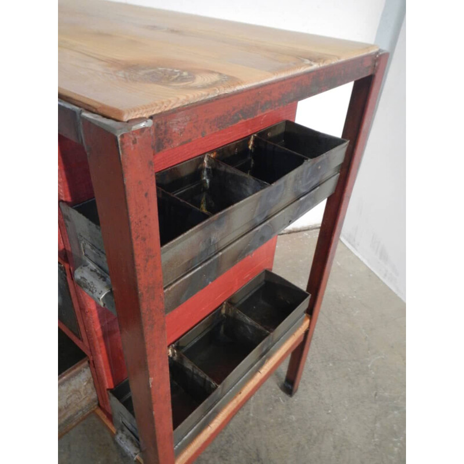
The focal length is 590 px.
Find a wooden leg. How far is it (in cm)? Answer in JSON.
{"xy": [338, 208], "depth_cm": 117.8}
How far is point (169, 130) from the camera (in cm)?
72.3
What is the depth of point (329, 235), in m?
1.233
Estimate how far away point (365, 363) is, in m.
1.716
